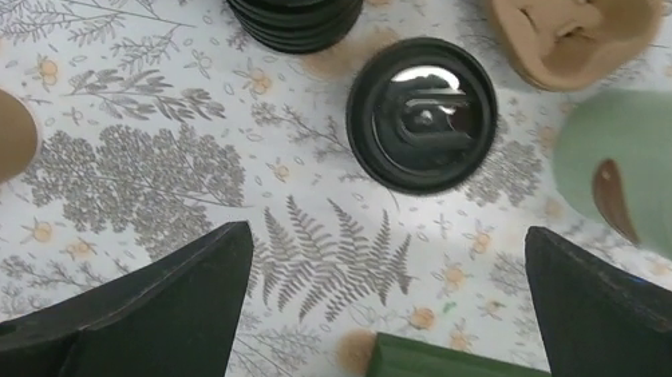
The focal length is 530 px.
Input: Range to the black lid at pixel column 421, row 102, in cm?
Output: 28.4
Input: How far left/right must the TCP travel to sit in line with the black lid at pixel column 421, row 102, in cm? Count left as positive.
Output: -1.7
